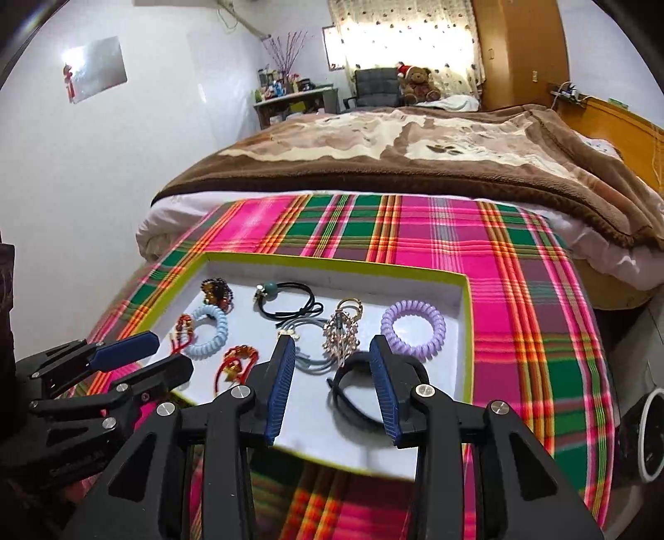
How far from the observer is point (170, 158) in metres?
1.318

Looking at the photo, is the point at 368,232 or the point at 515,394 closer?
the point at 515,394

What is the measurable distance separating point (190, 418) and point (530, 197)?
1.837 feet

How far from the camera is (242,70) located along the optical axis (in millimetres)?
1723

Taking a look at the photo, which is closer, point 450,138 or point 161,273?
point 161,273

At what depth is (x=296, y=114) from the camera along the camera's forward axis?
84.50 inches

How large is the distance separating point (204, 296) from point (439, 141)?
3.085 ft

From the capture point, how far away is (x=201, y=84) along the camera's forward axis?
1.357 meters

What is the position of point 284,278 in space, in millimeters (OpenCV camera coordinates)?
(-46, 0, 254)

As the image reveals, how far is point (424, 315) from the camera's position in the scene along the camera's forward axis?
0.649 ft

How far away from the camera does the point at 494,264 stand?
0.227 meters

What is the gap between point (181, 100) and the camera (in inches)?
49.21

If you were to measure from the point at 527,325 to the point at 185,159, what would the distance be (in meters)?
1.954

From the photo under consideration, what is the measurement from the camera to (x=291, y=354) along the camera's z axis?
10.9 centimetres

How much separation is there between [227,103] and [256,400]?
7.852 ft

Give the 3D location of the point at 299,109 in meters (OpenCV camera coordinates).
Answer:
(-0.307, -1.687, 2.142)

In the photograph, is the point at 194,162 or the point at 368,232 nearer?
the point at 368,232

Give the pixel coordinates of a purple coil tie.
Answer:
[413, 330]
